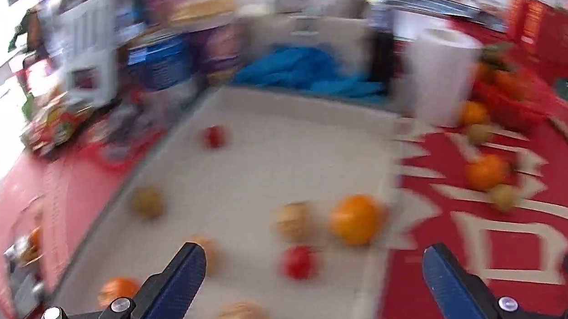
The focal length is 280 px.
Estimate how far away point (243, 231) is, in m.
0.204
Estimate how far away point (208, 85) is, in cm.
30.0
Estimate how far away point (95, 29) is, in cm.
21.7
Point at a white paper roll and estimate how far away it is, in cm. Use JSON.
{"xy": [442, 58], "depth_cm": 24.6}
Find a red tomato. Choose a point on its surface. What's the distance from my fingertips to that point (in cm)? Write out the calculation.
Where the fingertips would meet: at (313, 241), depth ≈ 13.1 cm
Red tomato: at (298, 263), depth ≈ 16.7 cm
Ahead = object depth - fingertip depth = 16.7 - 13.1 = 3.6 cm
Right of the fingertips ≈ -0.9 cm
Down from the fingertips ≈ 2.4 cm
Distance = sqrt(ahead^2 + right^2 + down^2) = sqrt(3.6^2 + (-0.9)^2 + 2.4^2) = 4.4 cm
